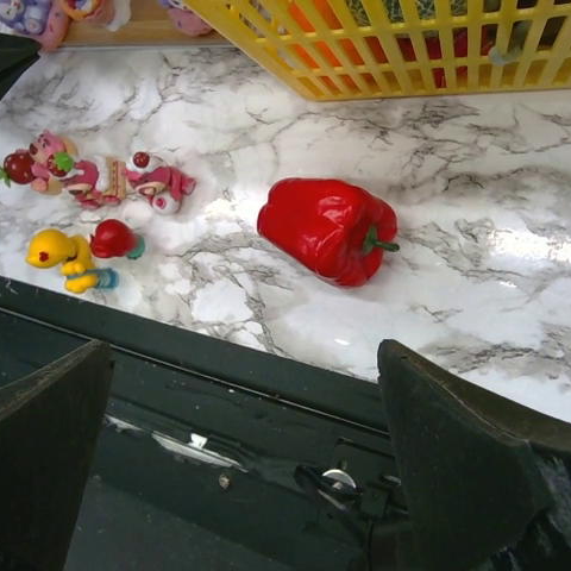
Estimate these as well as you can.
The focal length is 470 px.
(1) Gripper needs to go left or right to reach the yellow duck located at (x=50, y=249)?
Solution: Going by the photo, left.
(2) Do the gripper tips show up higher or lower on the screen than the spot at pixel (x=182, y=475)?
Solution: The gripper tips are higher in the 2D image.
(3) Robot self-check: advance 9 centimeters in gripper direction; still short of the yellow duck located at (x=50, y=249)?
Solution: Yes.
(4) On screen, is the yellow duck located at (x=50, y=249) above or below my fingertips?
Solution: The yellow duck located at (x=50, y=249) appears above the fingertips in the photo.
